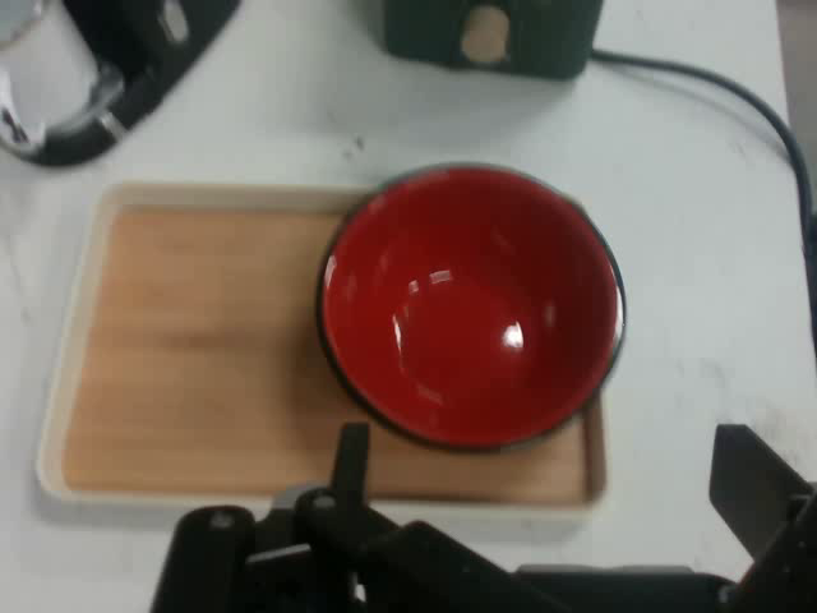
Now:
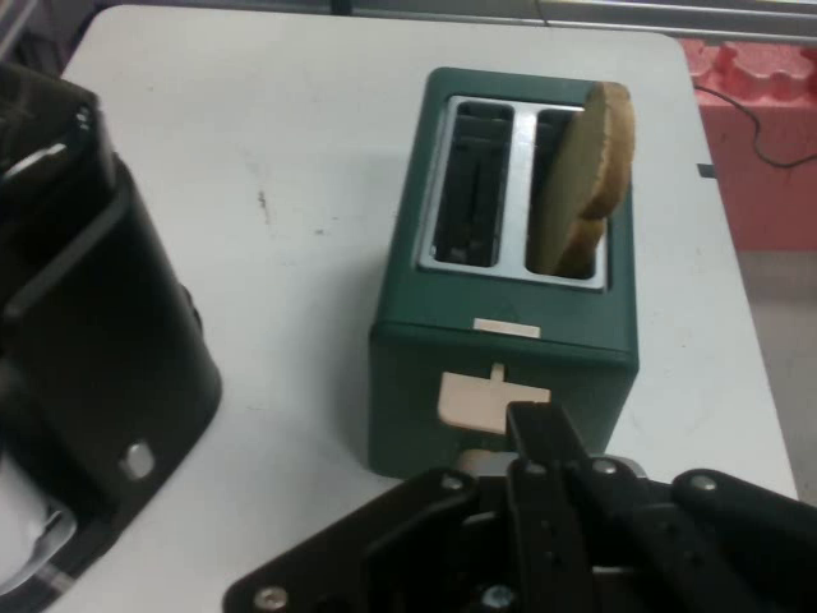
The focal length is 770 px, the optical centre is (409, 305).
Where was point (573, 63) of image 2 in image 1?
out of view
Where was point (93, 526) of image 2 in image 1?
[139, 83]
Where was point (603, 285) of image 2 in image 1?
out of view
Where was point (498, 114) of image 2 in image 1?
out of view
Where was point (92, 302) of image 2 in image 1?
out of view
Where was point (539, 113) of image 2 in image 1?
out of view
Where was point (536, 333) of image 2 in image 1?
out of view
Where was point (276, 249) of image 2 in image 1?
out of view
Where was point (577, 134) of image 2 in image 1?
out of view
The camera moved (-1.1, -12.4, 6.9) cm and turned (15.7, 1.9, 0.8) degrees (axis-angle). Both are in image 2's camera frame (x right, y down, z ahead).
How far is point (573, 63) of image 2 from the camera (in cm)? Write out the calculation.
Same point in image 1: out of view, so can't triangulate
Estimated depth ≈ 76.0 cm
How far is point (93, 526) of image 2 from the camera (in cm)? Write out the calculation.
Same point in image 1: (139, 83)
Lens distortion: small
Corrected for the turn = (139, 83) rotated by (-15.7, -1.9, -0.8) degrees = (119, 302)
Shift in y = 302 − 526 = -224 px
Pixels from centre = 302 − 305 = -3 px
Depth = (focal length × move down − pixels from centre × move ahead) / shift = (770 × (-12.4) − (-3) × 6.9) / (-224) = (-9548 − (-20.7)) / (-224) = -9527.3 / (-224) = 42.5 cm
